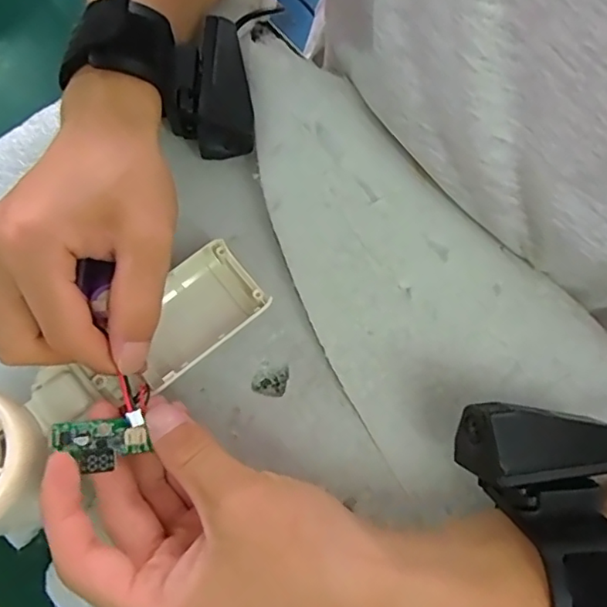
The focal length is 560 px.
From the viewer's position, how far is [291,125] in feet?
0.958

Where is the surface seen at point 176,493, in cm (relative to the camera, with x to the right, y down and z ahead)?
(-5.4, 8.0, 23.5)

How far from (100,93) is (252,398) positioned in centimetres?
15.5

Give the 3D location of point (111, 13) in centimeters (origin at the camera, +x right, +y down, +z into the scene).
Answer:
(-8.2, -12.4, 23.9)

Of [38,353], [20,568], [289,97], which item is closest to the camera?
[38,353]

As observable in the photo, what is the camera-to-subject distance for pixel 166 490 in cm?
23.4

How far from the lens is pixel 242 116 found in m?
0.277

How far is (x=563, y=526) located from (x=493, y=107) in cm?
17.0

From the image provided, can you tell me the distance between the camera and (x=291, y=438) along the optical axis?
0.880ft

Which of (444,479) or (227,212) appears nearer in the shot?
(444,479)

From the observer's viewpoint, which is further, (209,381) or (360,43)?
(360,43)

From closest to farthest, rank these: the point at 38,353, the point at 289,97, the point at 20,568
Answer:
1. the point at 38,353
2. the point at 20,568
3. the point at 289,97

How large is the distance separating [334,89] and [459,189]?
0.088 meters

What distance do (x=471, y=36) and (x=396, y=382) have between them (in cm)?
15.2

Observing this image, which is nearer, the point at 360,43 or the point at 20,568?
the point at 20,568

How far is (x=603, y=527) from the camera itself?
0.212 meters

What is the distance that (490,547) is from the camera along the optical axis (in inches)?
8.13

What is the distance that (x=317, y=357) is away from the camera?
10.96 inches

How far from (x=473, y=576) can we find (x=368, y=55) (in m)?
0.249

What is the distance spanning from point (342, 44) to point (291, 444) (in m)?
0.221

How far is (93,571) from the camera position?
0.190m

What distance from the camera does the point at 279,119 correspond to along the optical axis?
291 millimetres

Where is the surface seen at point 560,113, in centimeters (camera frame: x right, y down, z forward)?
(9.9, -7.3, 21.5)
